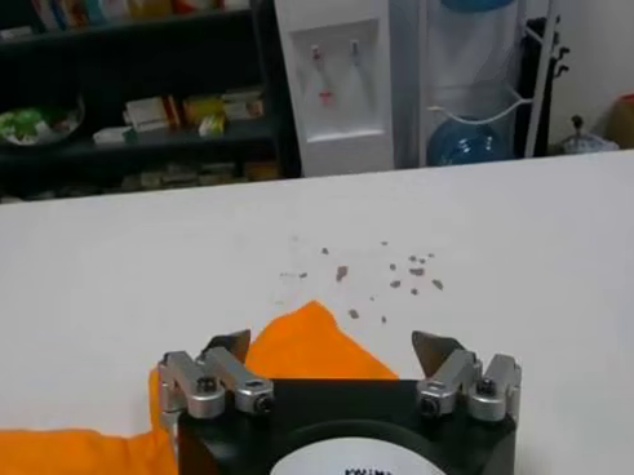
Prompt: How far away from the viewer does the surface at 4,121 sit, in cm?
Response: 151.2

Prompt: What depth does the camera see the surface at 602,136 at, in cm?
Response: 162.2

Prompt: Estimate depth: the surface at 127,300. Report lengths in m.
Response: 0.326

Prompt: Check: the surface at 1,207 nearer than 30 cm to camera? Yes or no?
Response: No.

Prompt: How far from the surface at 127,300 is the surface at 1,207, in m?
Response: 0.291

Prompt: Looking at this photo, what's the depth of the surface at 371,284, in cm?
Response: 30.0

